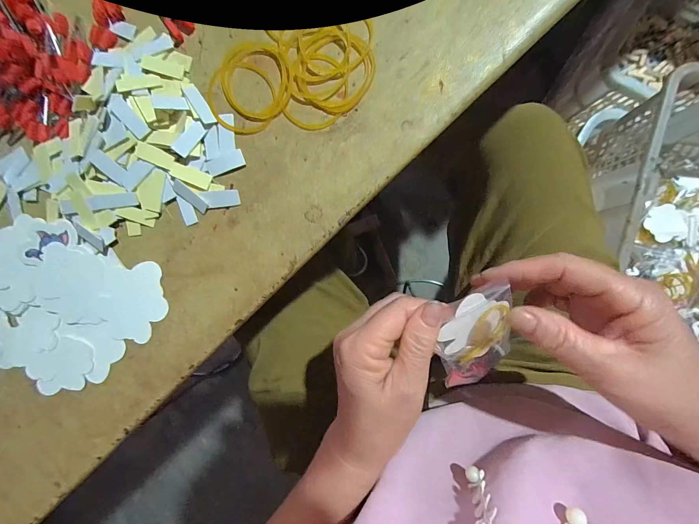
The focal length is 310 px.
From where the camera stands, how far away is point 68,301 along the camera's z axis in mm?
241

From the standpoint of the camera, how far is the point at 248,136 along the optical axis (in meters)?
0.219

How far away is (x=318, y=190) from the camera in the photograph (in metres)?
0.214

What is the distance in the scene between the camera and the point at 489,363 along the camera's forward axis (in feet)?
0.808

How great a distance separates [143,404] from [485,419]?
0.908ft

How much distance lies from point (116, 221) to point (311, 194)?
14.9 centimetres

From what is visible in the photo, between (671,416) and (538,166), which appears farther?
(538,166)

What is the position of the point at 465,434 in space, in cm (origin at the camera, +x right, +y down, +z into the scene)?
(9.7, 14.4, 26.1)

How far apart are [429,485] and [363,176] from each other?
22.6cm

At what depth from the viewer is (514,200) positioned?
0.330m

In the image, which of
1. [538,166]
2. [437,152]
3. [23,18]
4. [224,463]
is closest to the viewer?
[23,18]

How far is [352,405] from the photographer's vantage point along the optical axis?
0.664 feet

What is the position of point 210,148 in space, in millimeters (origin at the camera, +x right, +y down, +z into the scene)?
(-99, -81, 222)

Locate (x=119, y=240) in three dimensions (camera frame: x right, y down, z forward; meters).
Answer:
(-0.174, -0.016, 0.235)

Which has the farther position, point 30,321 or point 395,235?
point 395,235

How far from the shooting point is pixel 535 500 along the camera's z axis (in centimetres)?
19.1

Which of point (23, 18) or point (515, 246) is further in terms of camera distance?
point (515, 246)

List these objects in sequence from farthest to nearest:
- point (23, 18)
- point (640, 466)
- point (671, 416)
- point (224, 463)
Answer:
1. point (224, 463)
2. point (23, 18)
3. point (640, 466)
4. point (671, 416)

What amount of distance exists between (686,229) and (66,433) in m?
0.848

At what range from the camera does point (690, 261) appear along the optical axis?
52.4 centimetres

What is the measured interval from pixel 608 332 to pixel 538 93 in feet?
2.918

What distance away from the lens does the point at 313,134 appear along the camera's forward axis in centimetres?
21.2

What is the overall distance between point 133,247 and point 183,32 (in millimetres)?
158
